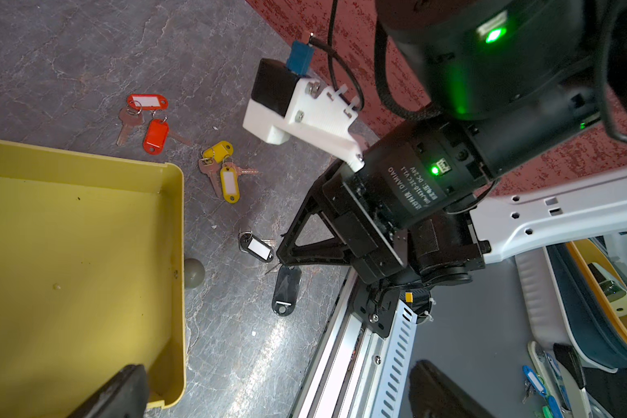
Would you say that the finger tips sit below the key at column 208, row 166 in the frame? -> yes
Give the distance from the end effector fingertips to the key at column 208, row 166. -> 303 millimeters
